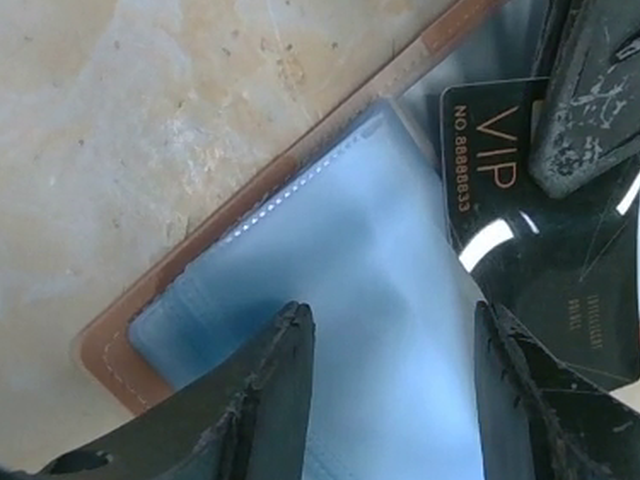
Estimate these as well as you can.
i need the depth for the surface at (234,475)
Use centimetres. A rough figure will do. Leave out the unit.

8

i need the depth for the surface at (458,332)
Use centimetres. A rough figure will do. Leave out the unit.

17

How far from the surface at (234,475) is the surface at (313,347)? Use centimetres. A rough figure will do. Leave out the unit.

7

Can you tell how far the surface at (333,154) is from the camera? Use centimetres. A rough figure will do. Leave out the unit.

16

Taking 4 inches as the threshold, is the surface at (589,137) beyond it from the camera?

yep

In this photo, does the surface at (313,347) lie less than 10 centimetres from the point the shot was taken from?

nope

